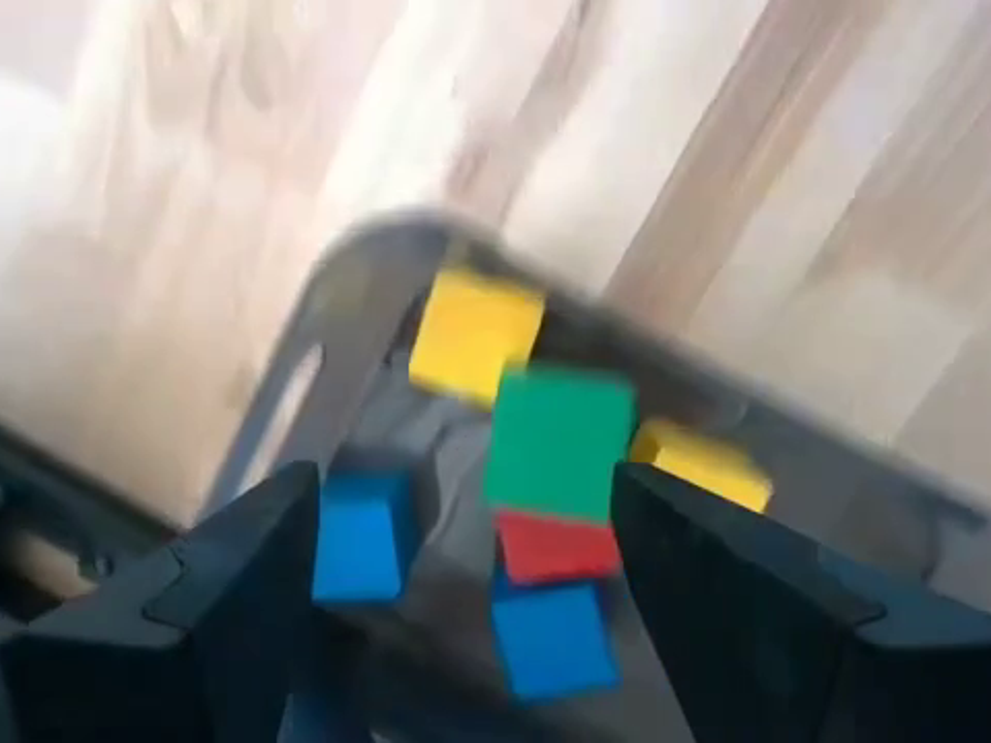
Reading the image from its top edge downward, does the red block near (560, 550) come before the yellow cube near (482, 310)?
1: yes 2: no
2

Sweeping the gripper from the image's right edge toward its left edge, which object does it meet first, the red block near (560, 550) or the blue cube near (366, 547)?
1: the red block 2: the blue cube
1

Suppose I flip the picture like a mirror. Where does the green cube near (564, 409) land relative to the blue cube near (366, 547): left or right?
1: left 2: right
1

